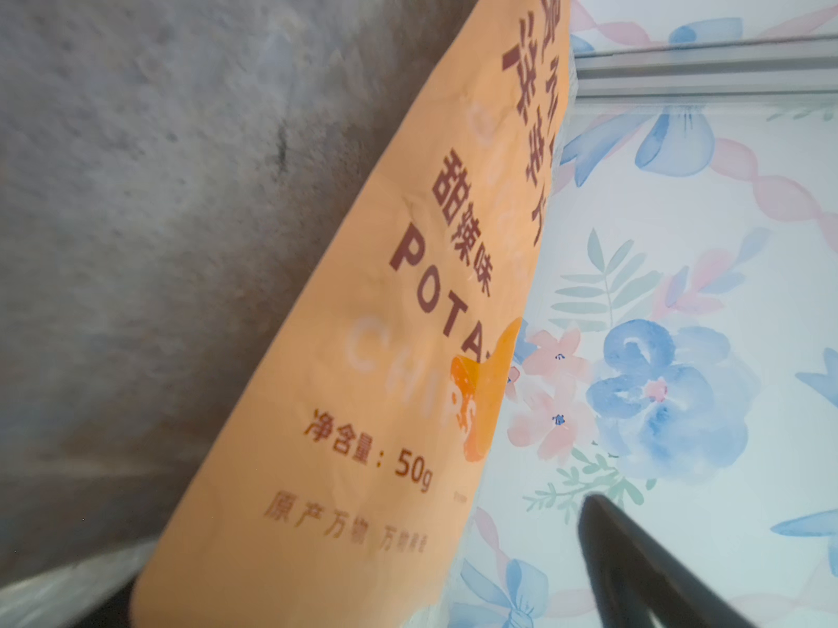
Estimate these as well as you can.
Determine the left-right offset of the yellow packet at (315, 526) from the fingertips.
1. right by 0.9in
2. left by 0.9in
2
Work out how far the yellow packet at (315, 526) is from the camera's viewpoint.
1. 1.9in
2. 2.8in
2
